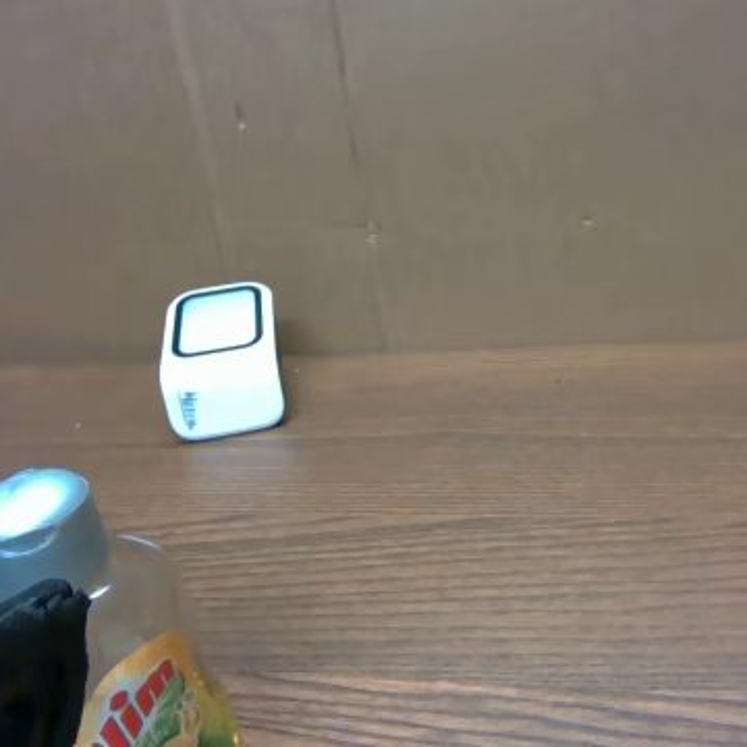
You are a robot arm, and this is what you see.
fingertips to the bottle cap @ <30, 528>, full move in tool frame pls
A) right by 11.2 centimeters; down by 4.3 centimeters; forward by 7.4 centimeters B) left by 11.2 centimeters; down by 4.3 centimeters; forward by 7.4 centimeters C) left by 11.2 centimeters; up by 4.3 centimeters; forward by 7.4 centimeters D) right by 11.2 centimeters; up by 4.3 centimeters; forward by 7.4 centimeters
B

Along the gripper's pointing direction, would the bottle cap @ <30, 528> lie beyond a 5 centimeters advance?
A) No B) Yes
B

